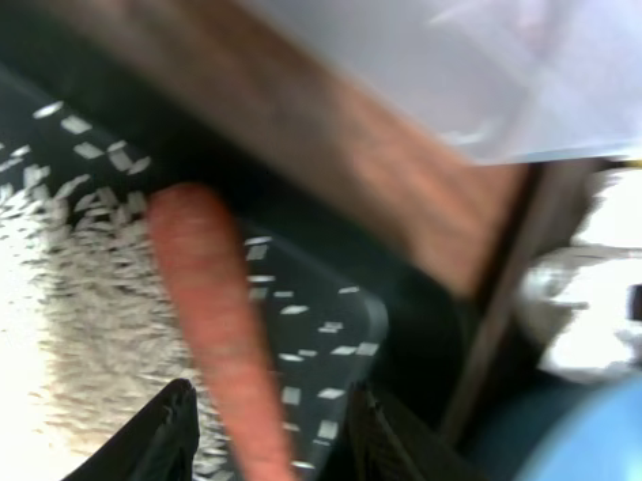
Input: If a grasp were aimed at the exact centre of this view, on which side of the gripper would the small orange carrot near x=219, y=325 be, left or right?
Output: left
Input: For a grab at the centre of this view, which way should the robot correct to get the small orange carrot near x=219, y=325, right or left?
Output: left
